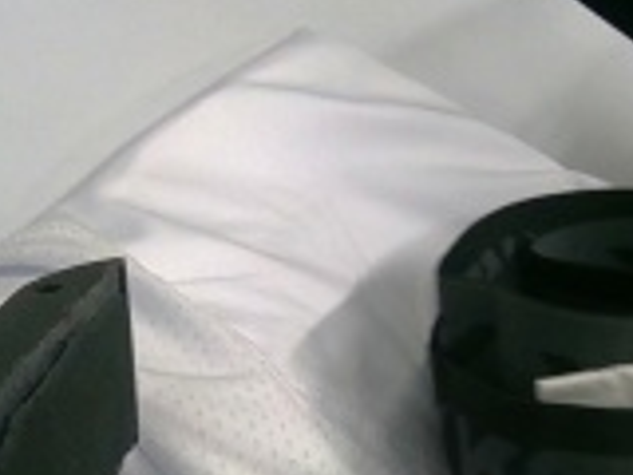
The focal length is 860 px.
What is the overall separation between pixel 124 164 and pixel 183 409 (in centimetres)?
10.8

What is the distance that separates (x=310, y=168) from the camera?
246 millimetres

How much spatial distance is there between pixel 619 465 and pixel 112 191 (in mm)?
128

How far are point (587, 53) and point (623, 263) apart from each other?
20.9 centimetres

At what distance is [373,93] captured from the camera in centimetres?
28.9

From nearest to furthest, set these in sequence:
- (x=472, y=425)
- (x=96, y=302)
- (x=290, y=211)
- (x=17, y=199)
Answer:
(x=96, y=302), (x=472, y=425), (x=17, y=199), (x=290, y=211)

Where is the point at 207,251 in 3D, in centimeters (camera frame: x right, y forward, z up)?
(-2.5, 20.3, -0.3)

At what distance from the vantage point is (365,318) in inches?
8.36

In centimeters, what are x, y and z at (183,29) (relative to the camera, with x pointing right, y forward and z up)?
(-4.0, 26.7, 6.3)

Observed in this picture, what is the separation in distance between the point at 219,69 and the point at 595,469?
167 millimetres

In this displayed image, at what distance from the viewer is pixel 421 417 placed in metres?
0.20

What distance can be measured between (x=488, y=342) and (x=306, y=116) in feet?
0.38

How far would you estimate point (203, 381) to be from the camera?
0.408 feet

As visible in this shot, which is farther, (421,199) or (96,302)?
(421,199)

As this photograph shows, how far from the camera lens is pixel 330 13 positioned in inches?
12.40

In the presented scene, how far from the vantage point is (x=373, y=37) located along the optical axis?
12.45 inches

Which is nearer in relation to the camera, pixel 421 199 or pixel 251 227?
pixel 251 227

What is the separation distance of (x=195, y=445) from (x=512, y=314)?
70 mm

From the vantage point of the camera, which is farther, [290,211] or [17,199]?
[290,211]

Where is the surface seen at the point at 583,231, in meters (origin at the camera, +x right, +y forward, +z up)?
(0.066, 0.209, 0.001)

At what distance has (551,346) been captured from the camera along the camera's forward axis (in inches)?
6.13

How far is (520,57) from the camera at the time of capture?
0.36 m

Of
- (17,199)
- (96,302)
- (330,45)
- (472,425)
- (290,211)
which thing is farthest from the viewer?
(330,45)
